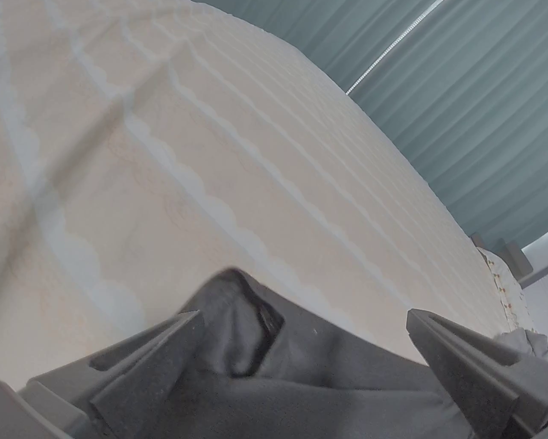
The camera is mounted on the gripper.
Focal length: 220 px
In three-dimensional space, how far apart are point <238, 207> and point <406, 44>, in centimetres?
Approx. 148.3 cm.

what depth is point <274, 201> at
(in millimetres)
Approx. 177 mm.

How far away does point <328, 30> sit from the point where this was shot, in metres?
Approx. 1.075 m.

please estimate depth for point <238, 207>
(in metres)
Approx. 0.152 m.

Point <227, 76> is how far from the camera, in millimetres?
Approx. 258 mm.

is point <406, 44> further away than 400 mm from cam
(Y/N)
Y.

